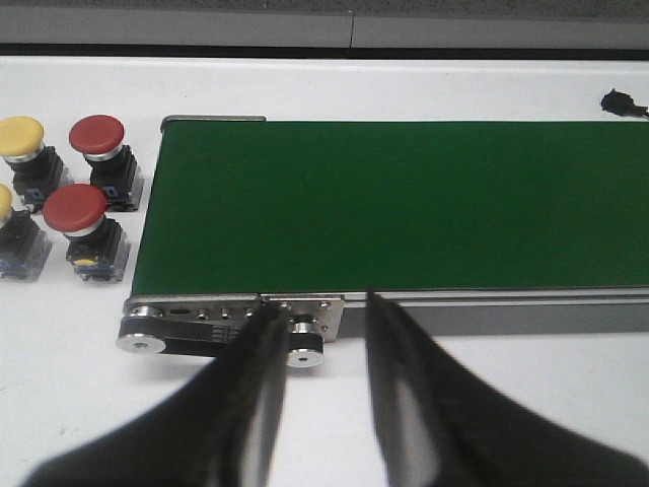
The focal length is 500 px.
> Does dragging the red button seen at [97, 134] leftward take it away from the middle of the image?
yes
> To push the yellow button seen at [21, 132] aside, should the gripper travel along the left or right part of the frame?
left
